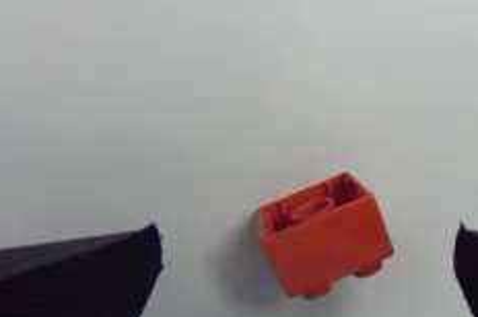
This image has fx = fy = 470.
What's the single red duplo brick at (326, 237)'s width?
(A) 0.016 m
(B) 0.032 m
B

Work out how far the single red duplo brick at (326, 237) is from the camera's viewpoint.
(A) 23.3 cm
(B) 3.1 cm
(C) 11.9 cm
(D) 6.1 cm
C

